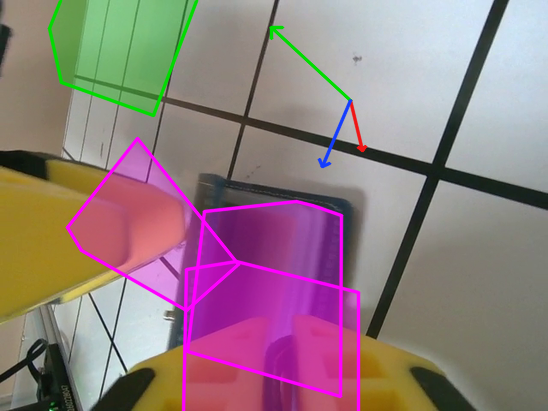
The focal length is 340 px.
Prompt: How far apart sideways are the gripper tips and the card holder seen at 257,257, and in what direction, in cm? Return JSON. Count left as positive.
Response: {"left_cm": 0.9}

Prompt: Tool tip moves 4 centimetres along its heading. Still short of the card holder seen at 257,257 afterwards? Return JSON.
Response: {"value": true}

